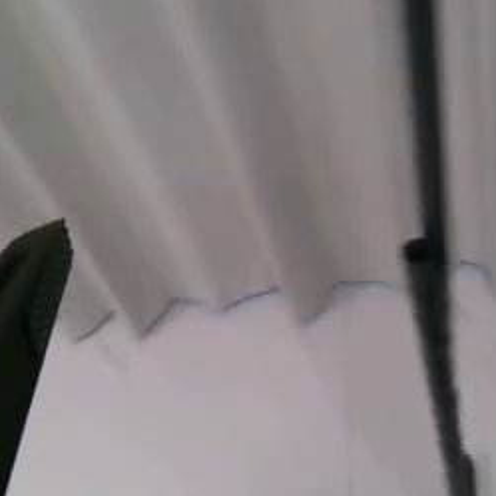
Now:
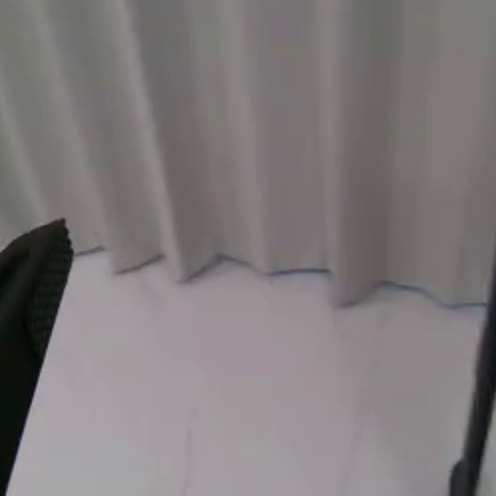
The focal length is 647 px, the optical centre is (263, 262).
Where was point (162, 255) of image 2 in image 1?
[113, 313]
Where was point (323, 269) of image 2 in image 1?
[274, 288]
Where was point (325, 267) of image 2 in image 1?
[275, 285]
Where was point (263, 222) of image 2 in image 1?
[201, 260]
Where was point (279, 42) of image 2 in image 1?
[157, 91]
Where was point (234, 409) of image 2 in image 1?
[225, 462]
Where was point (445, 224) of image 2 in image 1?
[379, 214]
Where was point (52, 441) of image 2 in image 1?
out of view
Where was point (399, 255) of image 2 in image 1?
[344, 252]
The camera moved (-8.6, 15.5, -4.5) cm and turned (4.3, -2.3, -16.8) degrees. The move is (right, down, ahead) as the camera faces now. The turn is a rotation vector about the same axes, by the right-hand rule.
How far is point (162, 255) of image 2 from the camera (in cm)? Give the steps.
Same point in image 1: (113, 313)
Lens distortion: small
With the camera's turn undone = (113, 313) rotated by (-4.3, 2.3, 16.8) degrees = (124, 319)
Shift in y = 319 - 255 = 64 px
Pixels from centre = 319 - 262 = 57 px
Depth = (focal length * move down - pixels from centre * move ahead) / shift = (647 * 15.5 - 57 * (-4.5)) / 64 = (10028.5 - (-256.5)) / 64 = 10285 / 64 = 160.7 cm
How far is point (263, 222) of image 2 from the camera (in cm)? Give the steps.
Same point in image 1: (201, 260)
Lens distortion: small
With the camera's turn undone = (201, 260) rotated by (-4.3, 2.3, 16.8) degrees = (223, 294)
Shift in y = 294 - 222 = 72 px
Pixels from centre = 294 - 262 = 32 px
Depth = (focal length * move down - pixels from centre * move ahead) / shift = (647 * 15.5 - 32 * (-4.5)) / 72 = (10028.5 - (-144)) / 72 = 10172.5 / 72 = 141.3 cm
